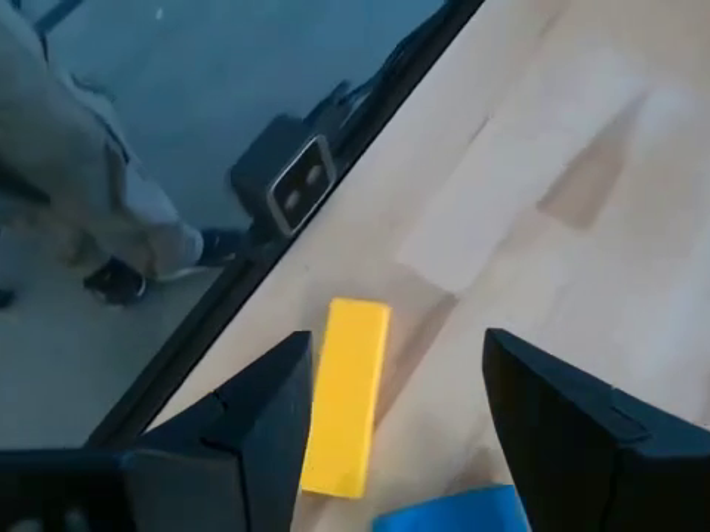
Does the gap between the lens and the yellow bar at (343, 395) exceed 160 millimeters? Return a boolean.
True

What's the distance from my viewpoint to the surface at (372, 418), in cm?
The surface at (372, 418) sits about 22.2 centimeters away.

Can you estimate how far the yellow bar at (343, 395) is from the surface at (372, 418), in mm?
Somewhere around 17 millimeters.

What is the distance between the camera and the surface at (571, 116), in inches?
I'd say 11.4 inches.

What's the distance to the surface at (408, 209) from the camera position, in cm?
I'd say 27.2 centimeters.

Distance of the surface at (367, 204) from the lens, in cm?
About 27.5 centimeters from the camera.

